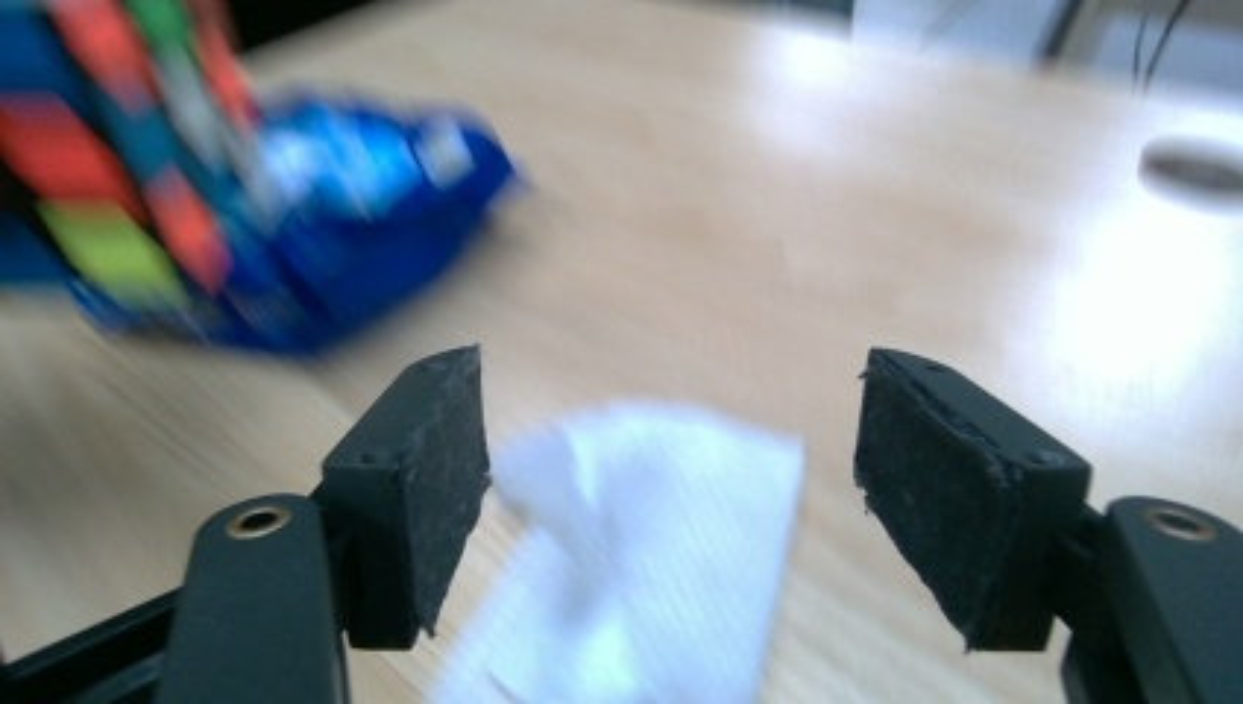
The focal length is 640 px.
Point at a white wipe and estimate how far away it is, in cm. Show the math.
Location: (622, 617)
Edge pixels: (519, 544), (774, 599)
Apparent span = sqrt((774 - 519)^2 + (599 - 544)^2) = 261 px
True span ≈ 7.6 cm
Depth = focal length * true span / apparent span = 640 * 7.6 / 261 = 18.6 cm
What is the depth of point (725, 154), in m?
0.34
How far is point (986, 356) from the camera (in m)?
0.23
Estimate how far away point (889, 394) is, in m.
0.09
